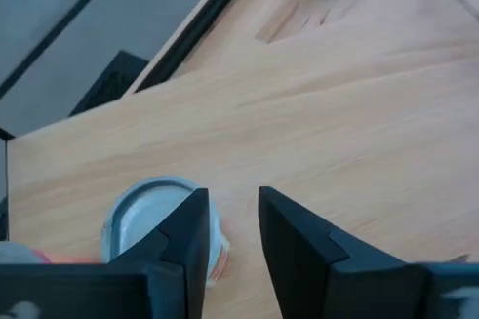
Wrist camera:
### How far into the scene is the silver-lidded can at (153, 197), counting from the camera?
17.5 cm

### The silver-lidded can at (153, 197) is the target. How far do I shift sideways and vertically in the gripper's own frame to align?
left: 3.8 cm and down: 3.1 cm

